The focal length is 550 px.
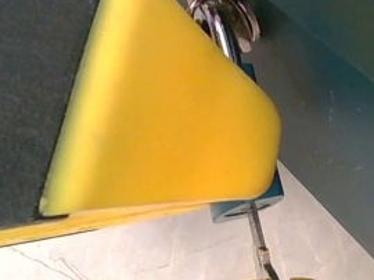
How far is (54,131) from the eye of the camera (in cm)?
6.8

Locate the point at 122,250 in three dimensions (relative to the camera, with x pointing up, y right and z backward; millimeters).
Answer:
(-36, -20, -187)

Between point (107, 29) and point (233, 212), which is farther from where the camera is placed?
point (233, 212)

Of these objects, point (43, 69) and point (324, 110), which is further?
point (324, 110)

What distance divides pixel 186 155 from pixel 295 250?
0.095 m

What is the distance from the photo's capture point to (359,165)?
4.39 inches

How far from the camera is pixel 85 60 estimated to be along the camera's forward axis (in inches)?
2.77

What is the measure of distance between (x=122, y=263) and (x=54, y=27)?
0.128 meters

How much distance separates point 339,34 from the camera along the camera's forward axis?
0.251ft

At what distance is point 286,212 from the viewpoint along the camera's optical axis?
0.556 feet

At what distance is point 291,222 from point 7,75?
11.8 cm

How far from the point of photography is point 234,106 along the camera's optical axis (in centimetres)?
8.7

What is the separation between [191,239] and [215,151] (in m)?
0.099

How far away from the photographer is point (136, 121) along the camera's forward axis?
0.073 metres

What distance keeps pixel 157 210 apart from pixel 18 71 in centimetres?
2.9

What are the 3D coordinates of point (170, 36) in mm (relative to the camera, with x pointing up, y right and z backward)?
(15, -2, -77)

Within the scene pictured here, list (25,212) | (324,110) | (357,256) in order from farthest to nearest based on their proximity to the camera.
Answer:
(357,256) → (324,110) → (25,212)

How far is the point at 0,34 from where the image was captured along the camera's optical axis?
0.222 ft

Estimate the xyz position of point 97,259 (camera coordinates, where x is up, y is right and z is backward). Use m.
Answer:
(-0.039, -0.029, -0.190)

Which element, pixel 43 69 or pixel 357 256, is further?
pixel 357 256

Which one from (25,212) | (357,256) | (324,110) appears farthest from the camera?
(357,256)

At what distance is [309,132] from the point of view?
0.126m
